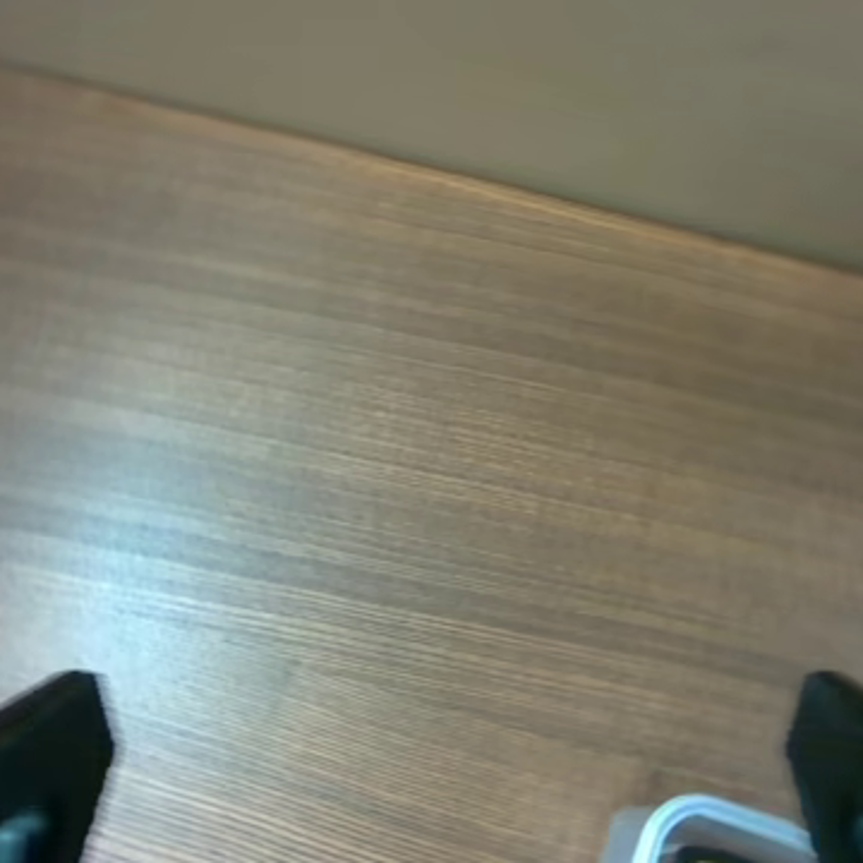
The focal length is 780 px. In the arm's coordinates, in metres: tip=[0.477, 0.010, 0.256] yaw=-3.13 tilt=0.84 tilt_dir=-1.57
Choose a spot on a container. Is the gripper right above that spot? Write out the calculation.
Container: at (698, 823)
Going straight down, the gripper lands at: (441, 740)
Offset right in the picture ≈ 0.084 m
Offset up in the picture ≈ -0.026 m
Picture right, in the arm's axes = (cos(yaw), sin(yaw)) = (cos(-3.13), sin(-3.13)) = (-1.000, -0.012)
Picture up, in the arm's axes = (-sin(yaw), cos(yaw)) = (0.012, -1.000)
Move = offset right × picture right + offset up × picture up = 0.084 × (-1.000, -0.012) + (-0.026) × (0.012, -1.000) = (-0.084, 0.025) m
Goal = tip + move = (0.477, 0.010) + (-0.084, 0.025) = (0.393, 0.035) m
Length of the move = √((-0.084)² + 0.025²) = 0.088 m
Lined up (within 0.02 m)? 0.088 ≥ 0.02, so no
